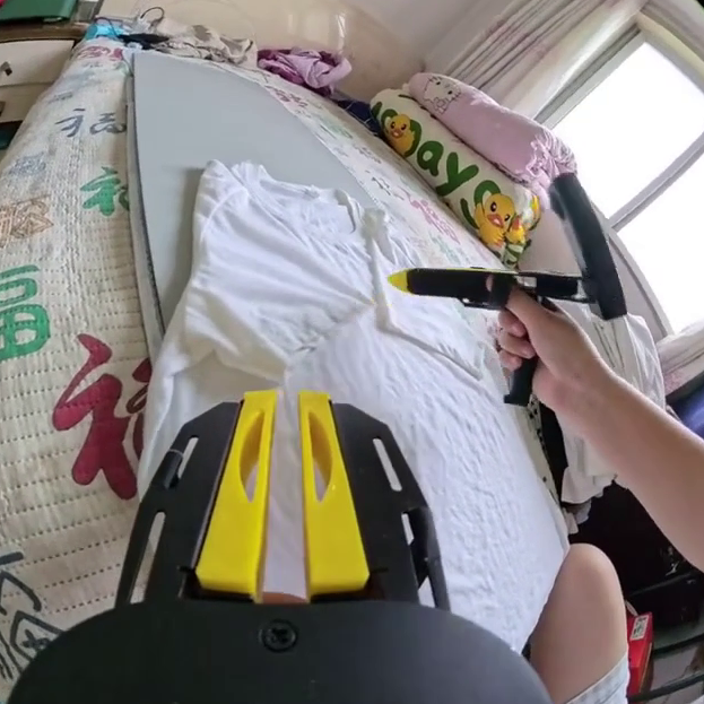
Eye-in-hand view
(1) How far does the camera sit from point (x=172, y=376)?
Solution: 22.6 centimetres, roughly.
(2) What depth does the camera see point (x=26, y=501) at?
Solution: I'd say 12.0 centimetres.
(3) From where the camera stands, is point (x=248, y=208) or point (x=492, y=591) closer?
Solution: Closer: point (x=492, y=591)
